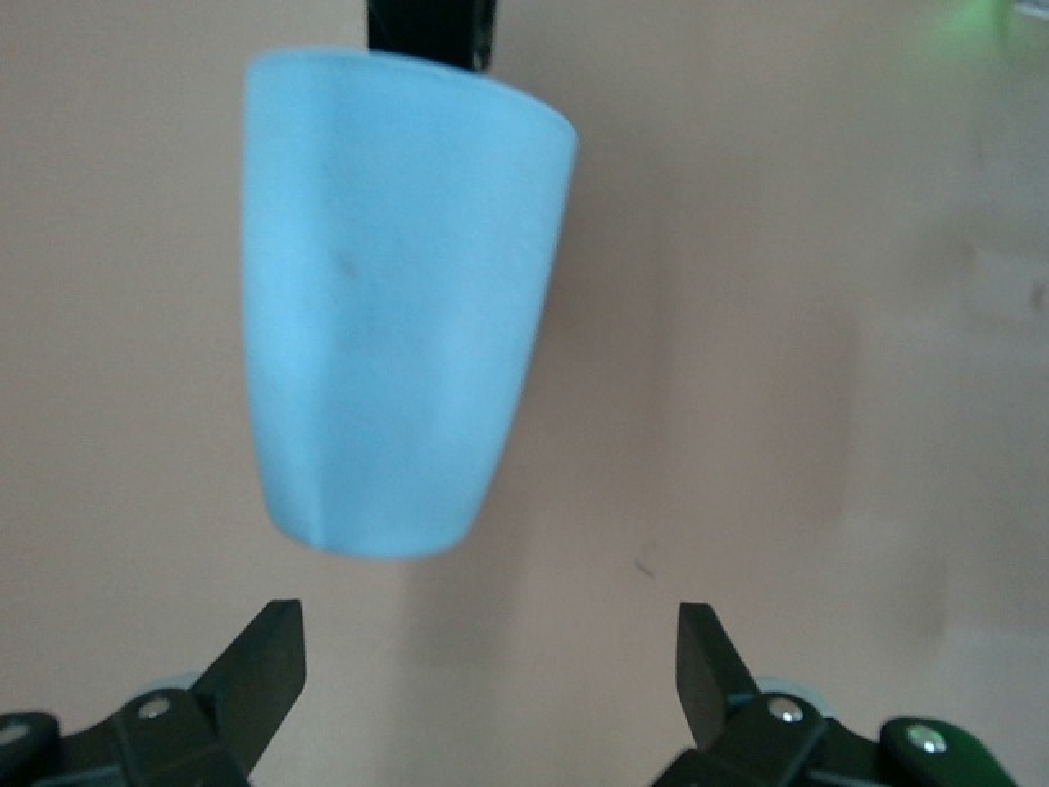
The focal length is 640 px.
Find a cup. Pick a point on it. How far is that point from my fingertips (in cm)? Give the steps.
Where the fingertips would meet: at (489, 640), depth ≈ 16.4 cm
Cup: at (405, 179), depth ≈ 20.9 cm
Ahead = object depth − fingertip depth = 20.9 − 16.4 = 4.5 cm
Right of the fingertips ≈ -3.1 cm
Down from the fingertips ≈ -13.5 cm
Total distance = √(ahead² + right² + down²) = √(4.5² + (-3.1)² + (-13.5)²) = 14.6 cm
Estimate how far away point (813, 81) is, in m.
0.558
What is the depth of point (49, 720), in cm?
10.0
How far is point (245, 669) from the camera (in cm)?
11.9
